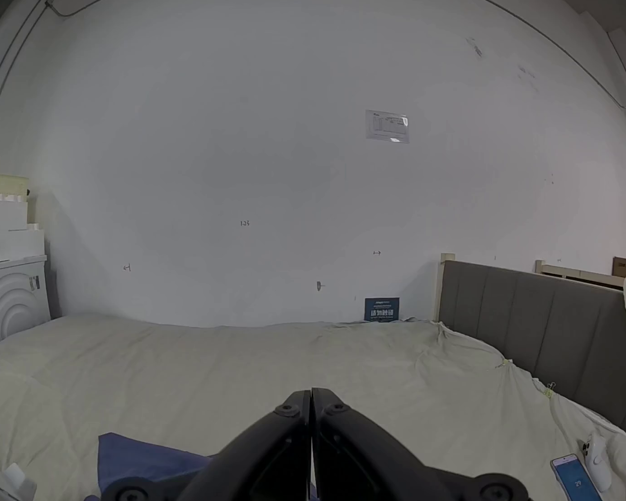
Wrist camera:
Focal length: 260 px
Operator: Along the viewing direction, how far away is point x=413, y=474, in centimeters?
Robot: 4.3 centimeters.
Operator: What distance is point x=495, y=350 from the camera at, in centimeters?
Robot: 63.7 centimeters.
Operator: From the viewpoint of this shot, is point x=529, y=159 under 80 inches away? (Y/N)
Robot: Y.
